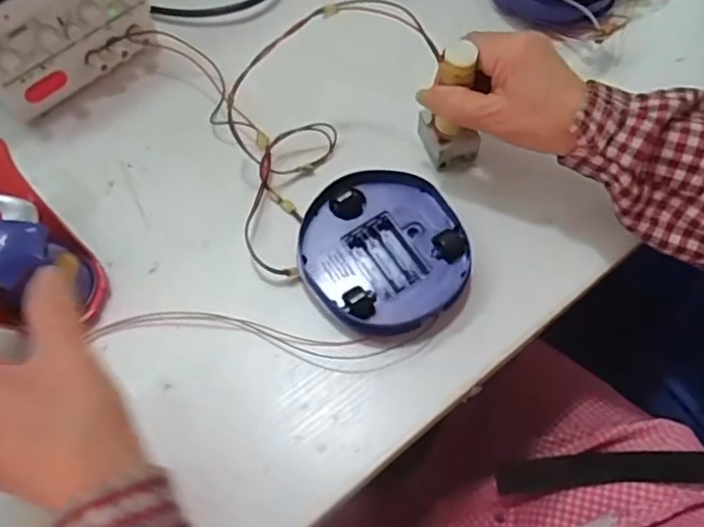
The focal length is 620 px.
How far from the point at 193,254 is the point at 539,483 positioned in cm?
33.3

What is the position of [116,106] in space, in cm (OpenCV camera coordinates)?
(-18.2, -12.2, 48.6)

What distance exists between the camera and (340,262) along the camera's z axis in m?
0.406

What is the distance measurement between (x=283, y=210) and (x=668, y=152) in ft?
0.831

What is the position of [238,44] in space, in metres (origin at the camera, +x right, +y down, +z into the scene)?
(-0.098, -0.191, 0.541)

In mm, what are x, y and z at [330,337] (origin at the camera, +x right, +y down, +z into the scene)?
(-14, 47, 398)

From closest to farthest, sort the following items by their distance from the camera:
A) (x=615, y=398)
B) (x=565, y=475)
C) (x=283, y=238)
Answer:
(x=283, y=238), (x=565, y=475), (x=615, y=398)

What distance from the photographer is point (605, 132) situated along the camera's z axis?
14.18 inches

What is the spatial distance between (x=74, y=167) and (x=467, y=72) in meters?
0.289

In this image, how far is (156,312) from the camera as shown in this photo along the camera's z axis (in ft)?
1.340

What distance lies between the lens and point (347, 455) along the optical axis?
36.8 centimetres

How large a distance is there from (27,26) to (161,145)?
0.113 meters

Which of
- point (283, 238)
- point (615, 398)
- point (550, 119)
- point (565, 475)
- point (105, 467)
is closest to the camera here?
point (105, 467)

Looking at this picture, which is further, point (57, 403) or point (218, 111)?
point (218, 111)

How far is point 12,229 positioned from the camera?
368mm

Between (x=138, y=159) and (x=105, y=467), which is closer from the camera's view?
(x=105, y=467)

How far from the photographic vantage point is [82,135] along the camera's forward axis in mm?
473

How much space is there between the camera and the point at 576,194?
442 millimetres

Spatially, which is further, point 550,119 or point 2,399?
point 550,119

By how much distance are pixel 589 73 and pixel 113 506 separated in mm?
473

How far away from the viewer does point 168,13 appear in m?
0.523

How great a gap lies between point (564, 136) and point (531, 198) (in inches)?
3.24

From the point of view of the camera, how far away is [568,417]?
0.548 metres
